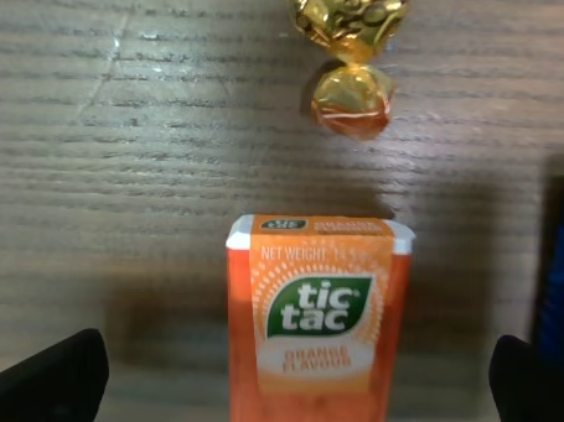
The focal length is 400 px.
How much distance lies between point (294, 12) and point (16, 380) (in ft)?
0.280

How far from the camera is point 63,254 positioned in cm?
9.2

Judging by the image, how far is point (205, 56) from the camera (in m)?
0.083

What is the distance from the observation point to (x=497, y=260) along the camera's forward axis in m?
0.097

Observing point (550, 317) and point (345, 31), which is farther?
point (550, 317)

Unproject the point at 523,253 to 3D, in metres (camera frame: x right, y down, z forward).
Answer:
(0.059, 0.010, 0.097)

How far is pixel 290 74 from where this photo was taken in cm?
8.4

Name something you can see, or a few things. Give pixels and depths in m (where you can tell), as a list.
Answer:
- wooden table (65, 173): 0.087 m
- gold-wrapped sweet (350, 56): 0.078 m
- orange mint box (319, 316)

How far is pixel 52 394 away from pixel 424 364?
0.087 metres

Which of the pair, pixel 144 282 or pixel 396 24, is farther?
pixel 144 282

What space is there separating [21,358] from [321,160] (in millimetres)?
87

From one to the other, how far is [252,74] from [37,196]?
0.053 metres

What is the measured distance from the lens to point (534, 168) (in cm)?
9.2

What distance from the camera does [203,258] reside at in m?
0.094

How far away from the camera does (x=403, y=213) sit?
0.305 ft

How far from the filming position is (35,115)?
0.275 feet

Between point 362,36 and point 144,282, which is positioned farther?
point 144,282

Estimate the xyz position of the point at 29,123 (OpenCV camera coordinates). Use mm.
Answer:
(-53, -18, 84)
